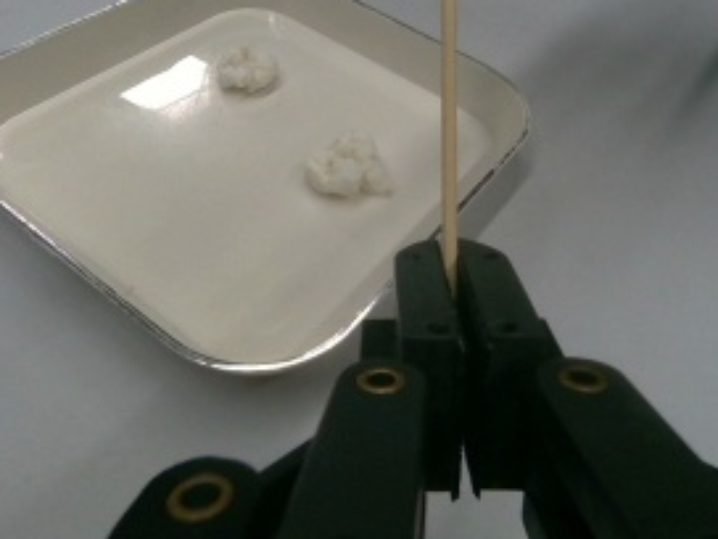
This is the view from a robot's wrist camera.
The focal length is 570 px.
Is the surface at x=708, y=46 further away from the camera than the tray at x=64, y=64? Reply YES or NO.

YES.

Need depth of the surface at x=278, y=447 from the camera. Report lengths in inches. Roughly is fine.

The camera sees the surface at x=278, y=447 at a depth of 5 in.

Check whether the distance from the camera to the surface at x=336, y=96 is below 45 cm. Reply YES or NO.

YES.

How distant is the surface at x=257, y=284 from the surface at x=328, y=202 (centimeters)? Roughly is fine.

The distance of the surface at x=328, y=202 from the surface at x=257, y=284 is about 4 cm.

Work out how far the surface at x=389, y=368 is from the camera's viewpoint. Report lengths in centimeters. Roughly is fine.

The depth of the surface at x=389, y=368 is 7 cm.

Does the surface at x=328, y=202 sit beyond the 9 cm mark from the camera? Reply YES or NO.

YES.

